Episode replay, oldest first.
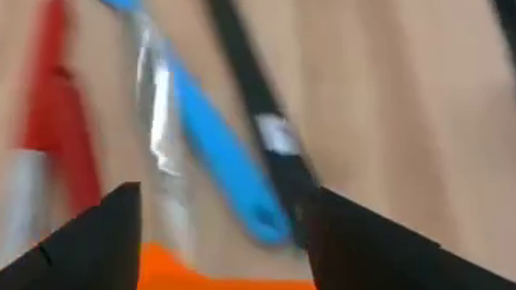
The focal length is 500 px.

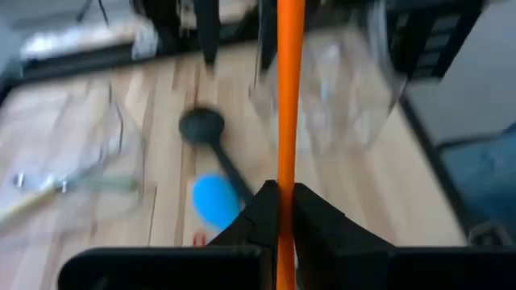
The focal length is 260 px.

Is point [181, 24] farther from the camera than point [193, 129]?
Yes.
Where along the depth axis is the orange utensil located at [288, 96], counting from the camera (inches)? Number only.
3.3
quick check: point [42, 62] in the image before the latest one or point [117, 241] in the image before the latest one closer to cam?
point [117, 241] in the image before the latest one
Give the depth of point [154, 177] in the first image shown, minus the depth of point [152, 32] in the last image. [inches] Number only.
-11.1
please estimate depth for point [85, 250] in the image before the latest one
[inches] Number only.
2.8
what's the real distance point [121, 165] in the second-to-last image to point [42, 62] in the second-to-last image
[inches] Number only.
3.0
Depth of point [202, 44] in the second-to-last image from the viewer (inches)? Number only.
12.2
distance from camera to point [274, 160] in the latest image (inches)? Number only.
14.4
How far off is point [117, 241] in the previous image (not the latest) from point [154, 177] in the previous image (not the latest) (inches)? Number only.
7.3
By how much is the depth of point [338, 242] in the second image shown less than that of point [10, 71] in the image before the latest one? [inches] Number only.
8.5
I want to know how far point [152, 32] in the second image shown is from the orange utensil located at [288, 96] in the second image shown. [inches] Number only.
22.2
